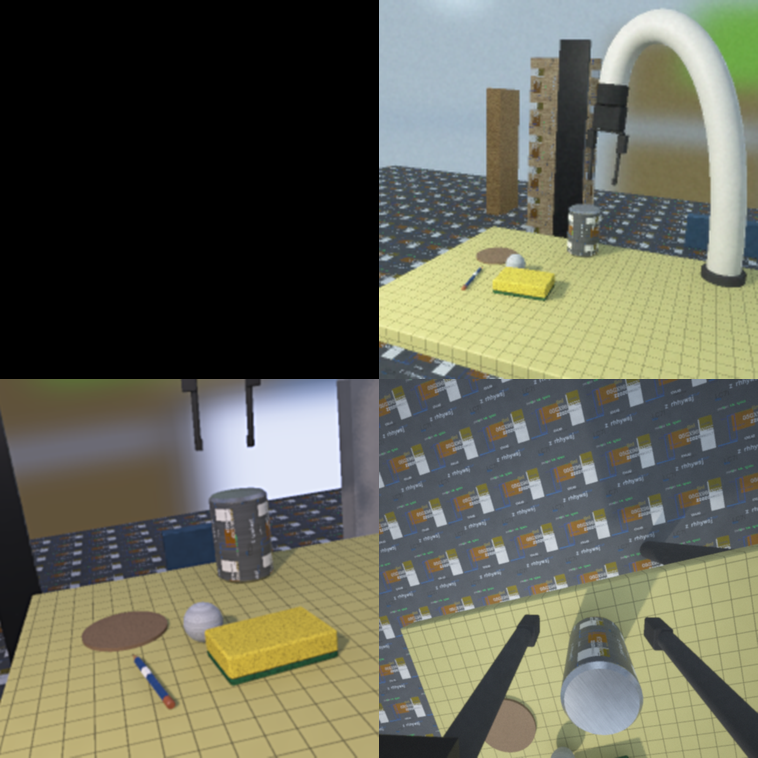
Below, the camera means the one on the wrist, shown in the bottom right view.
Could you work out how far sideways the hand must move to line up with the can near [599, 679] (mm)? Right 12 mm.
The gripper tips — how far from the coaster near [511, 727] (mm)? 309 mm.
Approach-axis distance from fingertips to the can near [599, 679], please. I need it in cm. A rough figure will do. 5 cm.
